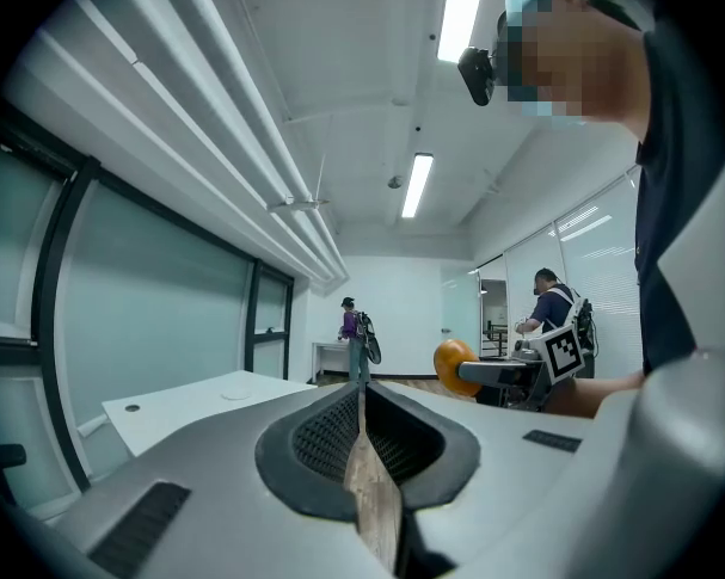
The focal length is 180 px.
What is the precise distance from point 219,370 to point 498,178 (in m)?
4.607

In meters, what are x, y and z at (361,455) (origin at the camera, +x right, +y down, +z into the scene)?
(-0.008, 1.487, 1.263)

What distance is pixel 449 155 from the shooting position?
2117 millimetres

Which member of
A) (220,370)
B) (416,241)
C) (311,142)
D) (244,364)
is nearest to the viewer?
(220,370)

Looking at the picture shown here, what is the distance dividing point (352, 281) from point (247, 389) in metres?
3.046

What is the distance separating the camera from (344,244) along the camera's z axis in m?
3.945

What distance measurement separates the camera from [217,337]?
1378mm

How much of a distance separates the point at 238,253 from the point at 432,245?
3.629 m

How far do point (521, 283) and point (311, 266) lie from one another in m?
3.366

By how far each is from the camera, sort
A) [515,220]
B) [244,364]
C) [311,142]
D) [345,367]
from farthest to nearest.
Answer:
[345,367] > [515,220] > [311,142] > [244,364]

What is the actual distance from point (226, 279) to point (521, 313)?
12.696 ft

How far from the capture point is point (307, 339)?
2.760m

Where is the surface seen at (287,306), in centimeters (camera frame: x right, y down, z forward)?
(-117.7, 26.0, 268.6)

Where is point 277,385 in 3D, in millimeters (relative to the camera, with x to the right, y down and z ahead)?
(-552, 622, 1023)

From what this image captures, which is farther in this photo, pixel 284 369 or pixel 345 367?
pixel 345 367

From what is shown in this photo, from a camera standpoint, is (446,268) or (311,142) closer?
(311,142)

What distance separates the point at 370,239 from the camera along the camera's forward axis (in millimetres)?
3922

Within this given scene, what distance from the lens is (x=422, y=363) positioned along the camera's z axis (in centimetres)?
335.3

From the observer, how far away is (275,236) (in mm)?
1769

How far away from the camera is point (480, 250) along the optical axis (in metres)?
3.394

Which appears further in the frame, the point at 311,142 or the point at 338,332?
the point at 338,332

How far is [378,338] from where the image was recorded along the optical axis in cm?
350.2

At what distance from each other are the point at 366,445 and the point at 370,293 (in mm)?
2699
